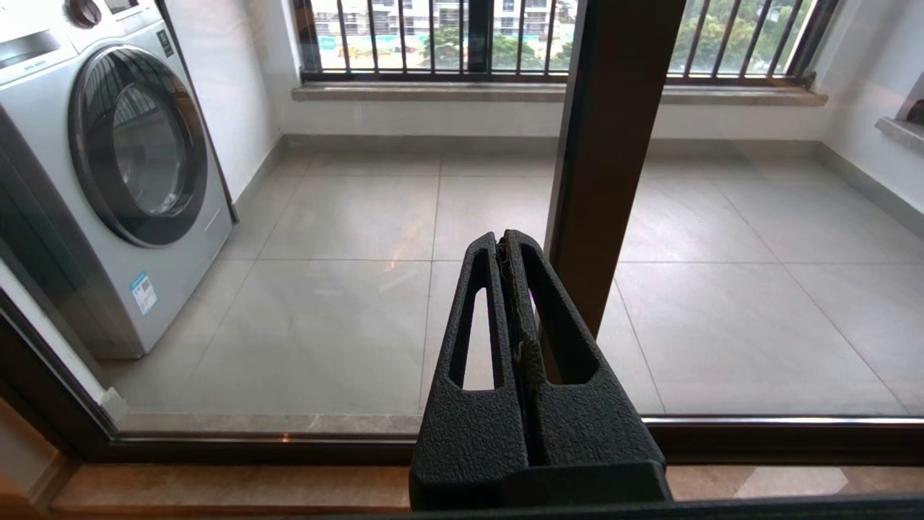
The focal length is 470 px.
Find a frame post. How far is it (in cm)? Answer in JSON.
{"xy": [613, 145], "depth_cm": 54.0}
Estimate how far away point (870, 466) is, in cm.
108.9
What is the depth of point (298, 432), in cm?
105.9
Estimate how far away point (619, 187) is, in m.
0.572
